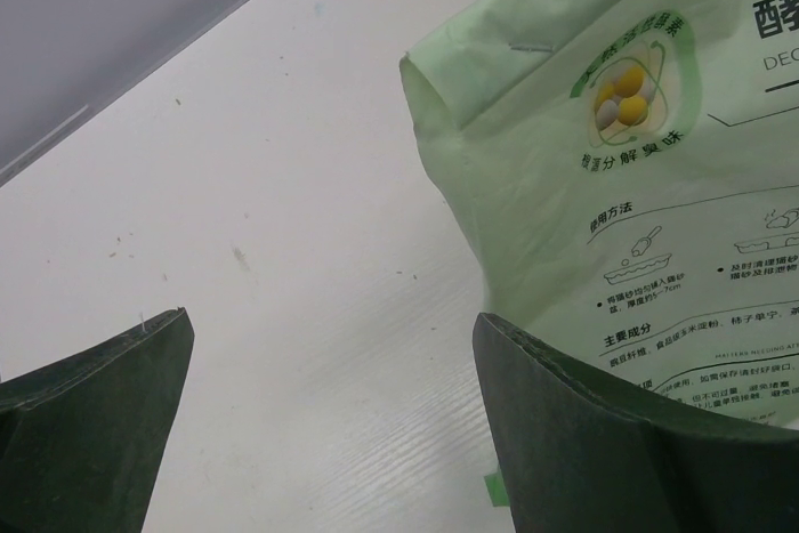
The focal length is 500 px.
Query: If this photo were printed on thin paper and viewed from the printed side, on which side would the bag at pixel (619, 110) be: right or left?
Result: right
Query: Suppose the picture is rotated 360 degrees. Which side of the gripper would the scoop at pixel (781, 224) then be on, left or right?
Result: right
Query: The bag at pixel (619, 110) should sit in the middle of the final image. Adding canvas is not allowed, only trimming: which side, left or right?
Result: left
